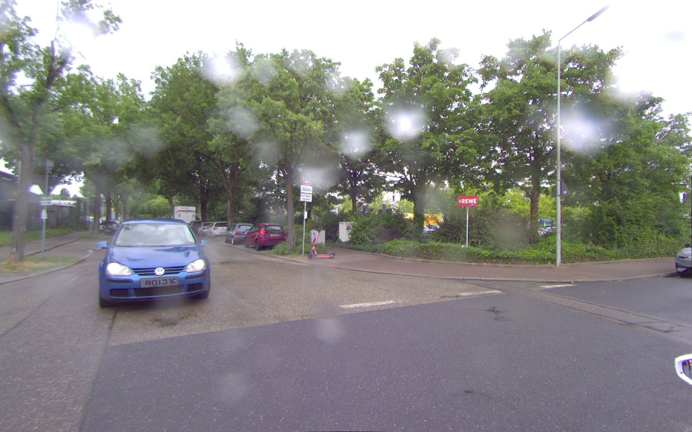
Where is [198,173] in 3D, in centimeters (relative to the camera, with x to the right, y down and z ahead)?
(-1573, -452, 3718)

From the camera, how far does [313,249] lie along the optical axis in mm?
14475

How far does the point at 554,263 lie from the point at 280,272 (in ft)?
33.6

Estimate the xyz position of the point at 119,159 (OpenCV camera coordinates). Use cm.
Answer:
(-1592, -397, 2466)

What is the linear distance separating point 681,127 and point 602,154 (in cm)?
1072

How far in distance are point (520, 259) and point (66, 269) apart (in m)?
14.6

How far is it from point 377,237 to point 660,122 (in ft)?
65.1

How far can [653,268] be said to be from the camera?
1297cm

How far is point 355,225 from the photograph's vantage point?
18.5 meters

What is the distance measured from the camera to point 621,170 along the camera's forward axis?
2089 centimetres

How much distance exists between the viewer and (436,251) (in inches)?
547

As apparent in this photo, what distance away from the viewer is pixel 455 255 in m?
13.6

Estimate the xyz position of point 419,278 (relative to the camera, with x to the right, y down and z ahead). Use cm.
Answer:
(189, 152, 944)

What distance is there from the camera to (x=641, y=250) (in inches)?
684

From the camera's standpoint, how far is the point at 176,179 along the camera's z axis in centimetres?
4093

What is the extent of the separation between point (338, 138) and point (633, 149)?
49.8 ft

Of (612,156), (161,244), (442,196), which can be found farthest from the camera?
(442,196)

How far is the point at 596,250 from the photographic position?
15382 mm

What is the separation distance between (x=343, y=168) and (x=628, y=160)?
48.6 feet

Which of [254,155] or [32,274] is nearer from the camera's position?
[32,274]

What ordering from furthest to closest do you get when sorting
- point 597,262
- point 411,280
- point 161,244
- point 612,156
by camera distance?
1. point 612,156
2. point 597,262
3. point 411,280
4. point 161,244

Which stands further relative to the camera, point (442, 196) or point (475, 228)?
point (442, 196)

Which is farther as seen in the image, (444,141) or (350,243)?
(350,243)
